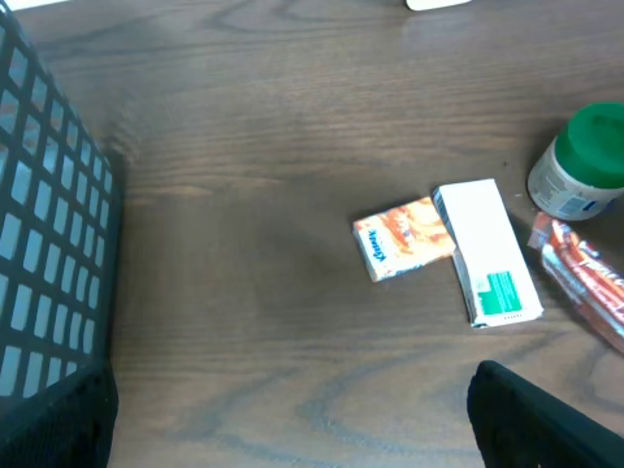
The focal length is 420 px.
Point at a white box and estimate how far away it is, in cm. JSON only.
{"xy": [492, 271], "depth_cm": 34.6}
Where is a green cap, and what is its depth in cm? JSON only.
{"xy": [610, 141], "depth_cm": 31.4}
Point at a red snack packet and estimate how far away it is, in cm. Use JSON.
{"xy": [622, 312], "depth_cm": 30.9}
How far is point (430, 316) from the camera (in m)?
0.36
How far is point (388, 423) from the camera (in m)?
0.33
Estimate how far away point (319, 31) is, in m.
0.51
